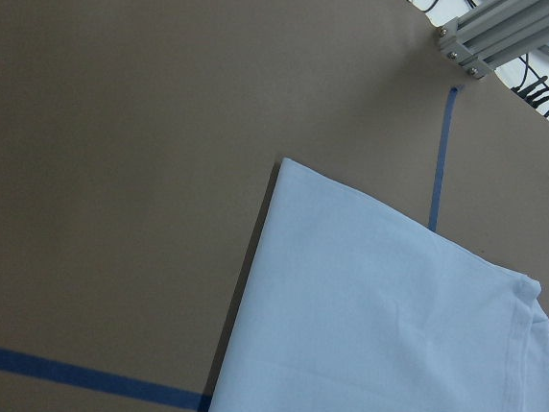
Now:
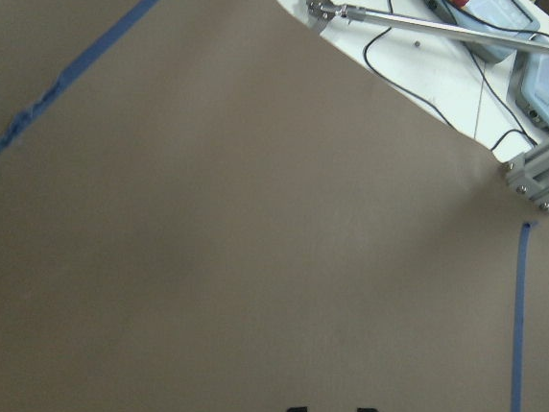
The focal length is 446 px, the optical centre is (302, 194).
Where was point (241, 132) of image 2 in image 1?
out of view
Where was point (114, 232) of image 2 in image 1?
[46, 35]
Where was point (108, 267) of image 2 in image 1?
[45, 72]
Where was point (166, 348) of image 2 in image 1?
[117, 153]
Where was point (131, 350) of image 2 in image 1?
[82, 153]
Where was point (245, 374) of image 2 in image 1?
[197, 178]
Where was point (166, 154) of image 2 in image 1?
out of view
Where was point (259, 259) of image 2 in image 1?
[205, 71]
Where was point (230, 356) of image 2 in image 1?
[182, 162]
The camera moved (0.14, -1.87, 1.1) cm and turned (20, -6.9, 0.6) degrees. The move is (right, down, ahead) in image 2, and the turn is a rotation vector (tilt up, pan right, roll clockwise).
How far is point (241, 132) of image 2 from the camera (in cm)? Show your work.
In image 1: out of view, so can't triangulate
Estimated depth: about 37.6 cm
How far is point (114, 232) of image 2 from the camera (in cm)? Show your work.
In image 1: (46, 35)
Lens distortion: small
Without the rotation = (46, 35) rotated by (-20, 6.9, -0.6) degrees = (124, 203)
Shift in y = 203 - 232 = -29 px
Pixels from centre = 203 - 194 = 9 px
Depth = (focal length * move down - pixels from centre * move ahead) / shift = (446 * (-1.87) - 9 * 1.1) / (-29) = (-834.02 - 9.9) / (-29) = -843.92 / (-29) = 29.1 cm
